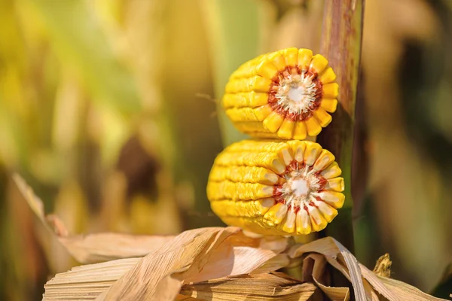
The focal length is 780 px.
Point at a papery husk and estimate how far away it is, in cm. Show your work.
Location: (91, 241)
Edge pixels: (13, 177), (145, 254)
Span in pixels = sqrt((145 - 13)^2 + (254 - 177)^2) = 153 px
Actual span: about 9.2 cm
Depth = focal length * actual span / span in pixels = 780 * 9.2 / 153 = 46.9 cm
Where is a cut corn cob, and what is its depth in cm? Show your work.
Location: (276, 186)
Edge pixels: (209, 183), (343, 190)
Span in pixels = sqrt((343 - 209)^2 + (190 - 183)^2) = 134 px
Actual span: about 6.9 cm
Depth = focal length * actual span / span in pixels = 780 * 6.9 / 134 = 40.2 cm
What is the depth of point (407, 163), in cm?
51.1
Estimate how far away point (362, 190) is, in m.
0.510
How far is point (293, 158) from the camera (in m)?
0.401
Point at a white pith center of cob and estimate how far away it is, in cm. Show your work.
Location: (300, 188)
Edge pixels: (288, 205), (313, 170)
Span in pixels = sqrt((313 - 288)^2 + (205 - 170)^2) = 43 px
Actual span: about 2.2 cm
Depth = focal length * actual span / span in pixels = 780 * 2.2 / 43 = 39.9 cm
